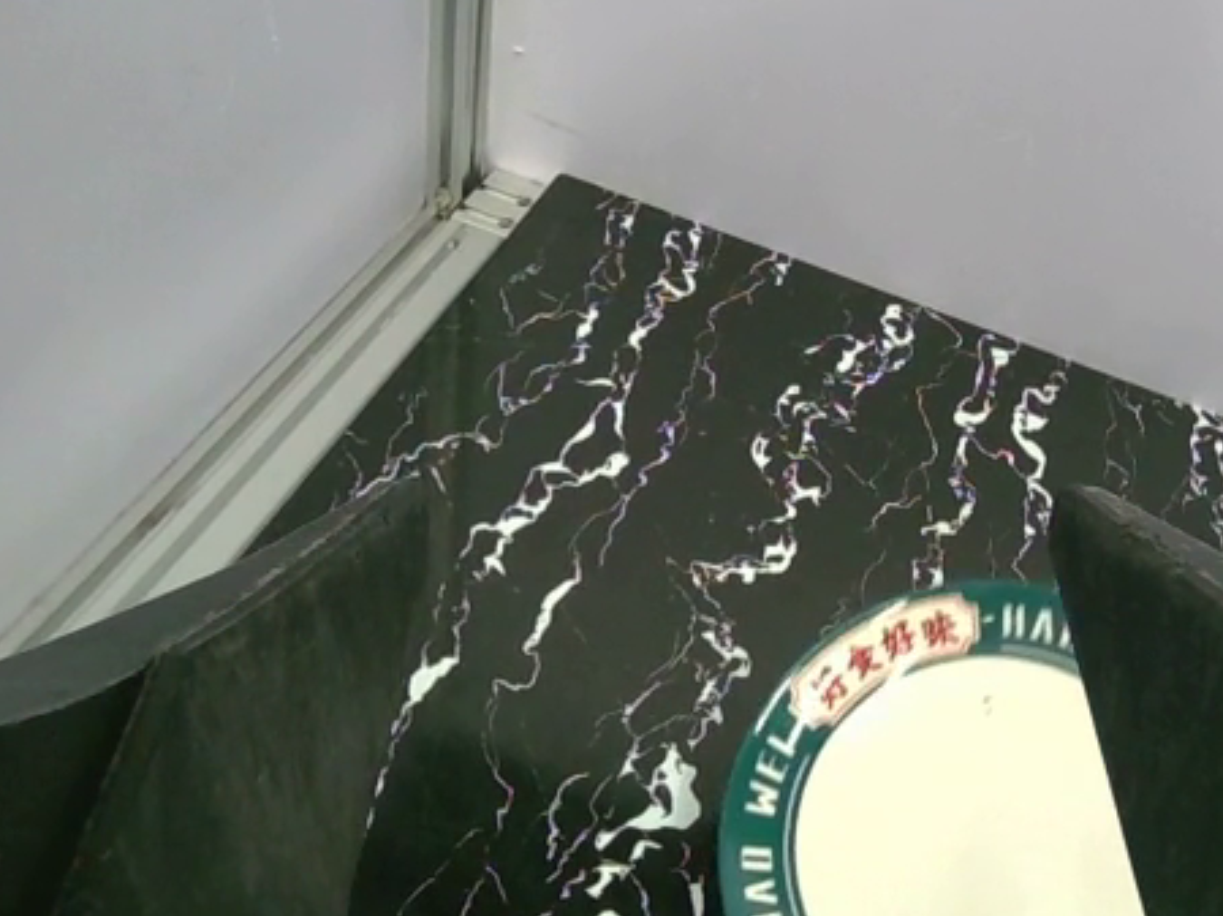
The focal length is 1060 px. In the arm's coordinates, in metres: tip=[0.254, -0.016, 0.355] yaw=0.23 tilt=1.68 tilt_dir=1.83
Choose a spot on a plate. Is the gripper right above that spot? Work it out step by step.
Plate: at (925, 862)
Spot straight below the gripper: below the picture
Error right in the picture ≈ 0.126 m
Error up in the picture ≈ 0.071 m
Picture right, in the arm's axes = (cos(yaw), sin(yaw)) = (cos(0.23), sin(0.23)) = (0.974, 0.228)
Picture up, in the arm's axes = (-sin(yaw), cos(yaw)) = (-0.228, 0.974)
Move = error right · picture right + error up · picture up = 0.126 · (0.974, 0.228) + 0.071 · (-0.228, 0.974) = (0.107, 0.098) m
New position = tip + move = (0.254, -0.016) + (0.107, 0.098) = (0.361, 0.082) m
Length of the move = √(0.107² + 0.098²) = 0.145 m
Lined up (within 0.02 m)? 0.145 ≥ 0.02, so no
